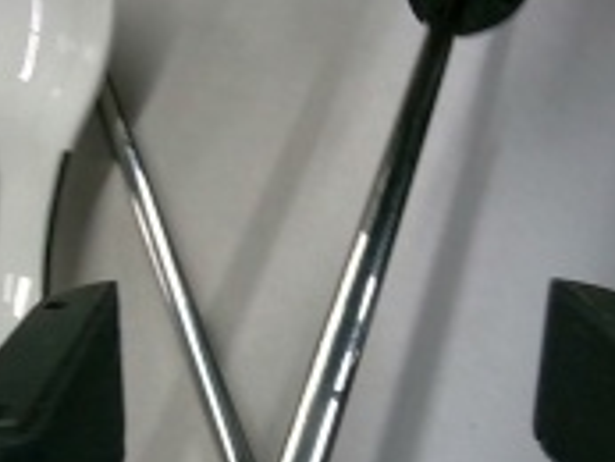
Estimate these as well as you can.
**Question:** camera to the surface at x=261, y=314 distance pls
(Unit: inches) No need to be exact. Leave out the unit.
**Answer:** 7

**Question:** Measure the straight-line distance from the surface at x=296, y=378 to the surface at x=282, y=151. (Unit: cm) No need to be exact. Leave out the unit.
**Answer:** 6

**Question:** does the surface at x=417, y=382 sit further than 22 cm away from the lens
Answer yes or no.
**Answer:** No

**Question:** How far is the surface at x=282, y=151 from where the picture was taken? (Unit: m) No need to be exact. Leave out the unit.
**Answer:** 0.19

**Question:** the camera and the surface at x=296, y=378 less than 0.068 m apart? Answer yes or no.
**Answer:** No

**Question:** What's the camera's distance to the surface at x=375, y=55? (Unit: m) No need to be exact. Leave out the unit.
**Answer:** 0.20

